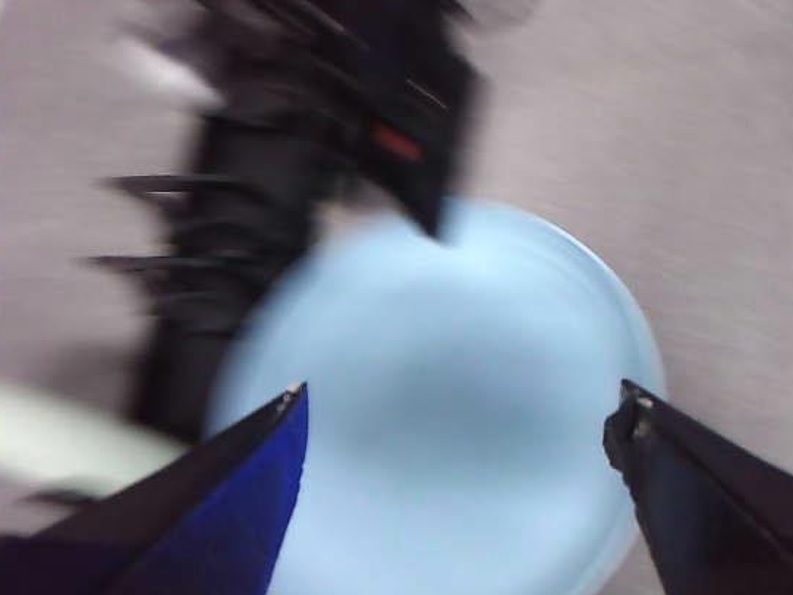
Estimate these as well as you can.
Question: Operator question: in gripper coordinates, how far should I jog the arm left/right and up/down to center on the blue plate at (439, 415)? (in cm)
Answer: 1.2 cm left; 11.1 cm down

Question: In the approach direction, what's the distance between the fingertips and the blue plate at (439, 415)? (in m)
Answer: 0.168 m

